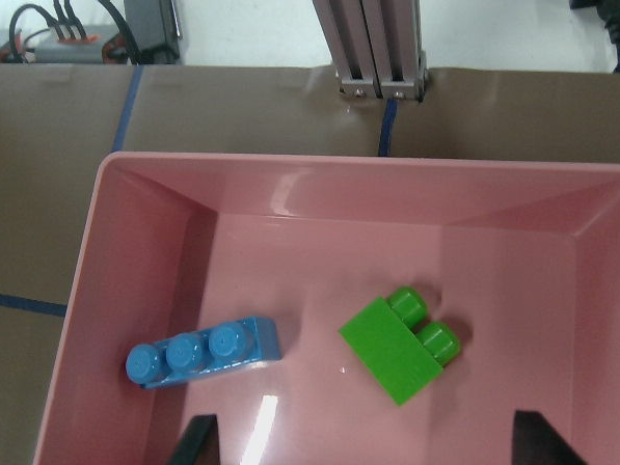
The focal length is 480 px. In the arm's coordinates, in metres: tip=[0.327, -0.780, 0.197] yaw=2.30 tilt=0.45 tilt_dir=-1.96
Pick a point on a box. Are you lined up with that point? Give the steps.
Box: at (529, 256)
Spot straight below the gripper: (403, 406)
Error right in the picture ≈ 0.096 m
Error up in the picture ≈ 0.098 m
Picture right, in the arm's axes = (cos(yaw), sin(yaw)) = (cos(2.30), sin(2.30)) = (-0.666, 0.746)
Picture up, in the arm's axes = (-sin(yaw), cos(yaw)) = (-0.746, -0.666)
Move = error right * picture right + error up * picture up = 0.096 * (-0.666, 0.746) + 0.098 * (-0.746, -0.666) = (-0.137, 0.006) m
Goal = tip + move = (0.327, -0.780) + (-0.137, 0.006) = (0.190, -0.774) m
Length of the move = sqrt((-0.137)^2 + 0.006^2) = 0.137 m
Lined up (within 0.02 m)? 0.137 >= 0.02, so no
